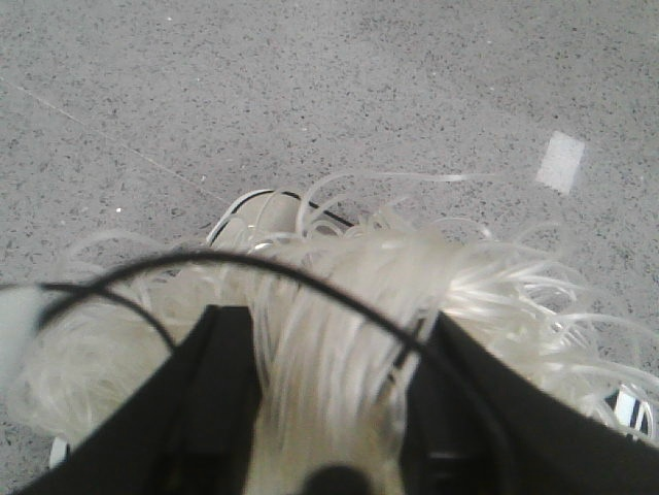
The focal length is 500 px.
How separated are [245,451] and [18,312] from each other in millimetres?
181

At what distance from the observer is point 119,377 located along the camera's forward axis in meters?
0.15

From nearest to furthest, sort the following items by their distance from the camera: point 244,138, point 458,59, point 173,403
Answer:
1. point 173,403
2. point 244,138
3. point 458,59

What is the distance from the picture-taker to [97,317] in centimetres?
17.2

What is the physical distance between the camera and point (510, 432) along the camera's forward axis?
7.5 centimetres

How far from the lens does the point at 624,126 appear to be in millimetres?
318

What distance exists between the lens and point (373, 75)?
1.046 ft

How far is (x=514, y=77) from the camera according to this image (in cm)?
32.9

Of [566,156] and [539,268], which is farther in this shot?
[566,156]

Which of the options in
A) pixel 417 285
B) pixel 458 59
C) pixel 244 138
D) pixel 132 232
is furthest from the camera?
pixel 458 59

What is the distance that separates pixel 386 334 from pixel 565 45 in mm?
320

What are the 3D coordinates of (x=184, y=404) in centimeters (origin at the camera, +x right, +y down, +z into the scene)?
(-2.4, 2.9, 8.2)

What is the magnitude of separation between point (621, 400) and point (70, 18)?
14.39 inches

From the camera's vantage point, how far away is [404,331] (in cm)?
10.5

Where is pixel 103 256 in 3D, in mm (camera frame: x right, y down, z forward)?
(-110, 15, 246)

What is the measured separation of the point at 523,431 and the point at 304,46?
0.965ft

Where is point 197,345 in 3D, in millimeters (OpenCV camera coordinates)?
(-25, 23, 96)

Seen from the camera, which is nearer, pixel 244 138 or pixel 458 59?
pixel 244 138

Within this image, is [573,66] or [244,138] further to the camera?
[573,66]

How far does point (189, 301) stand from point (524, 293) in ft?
0.32

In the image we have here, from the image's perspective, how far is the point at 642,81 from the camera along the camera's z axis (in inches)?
13.32

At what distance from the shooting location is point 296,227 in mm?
219
